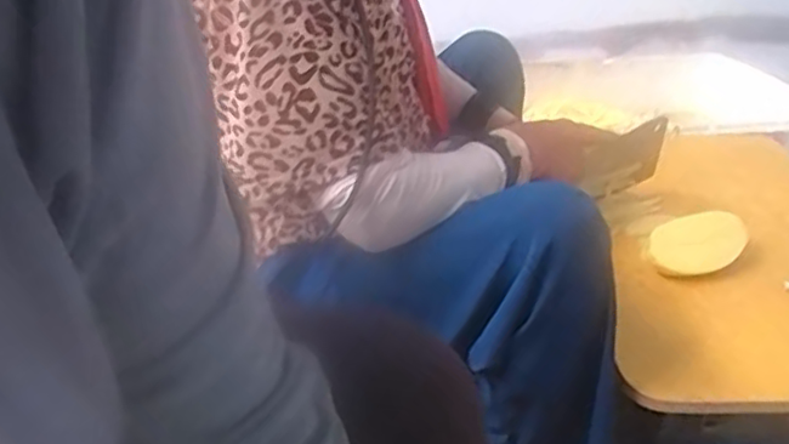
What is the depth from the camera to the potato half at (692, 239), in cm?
78.4
